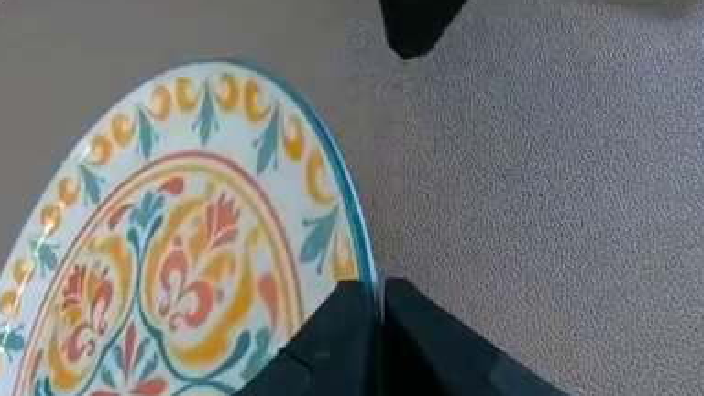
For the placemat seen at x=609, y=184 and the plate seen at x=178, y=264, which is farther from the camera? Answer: The placemat.
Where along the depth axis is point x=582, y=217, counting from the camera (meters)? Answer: About 0.203 m.
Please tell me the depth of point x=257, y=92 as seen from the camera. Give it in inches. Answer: About 5.9 in.
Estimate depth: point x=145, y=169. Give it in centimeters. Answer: About 17.2 cm.
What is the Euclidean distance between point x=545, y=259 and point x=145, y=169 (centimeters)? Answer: About 13.1 cm.
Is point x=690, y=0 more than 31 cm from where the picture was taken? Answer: No.
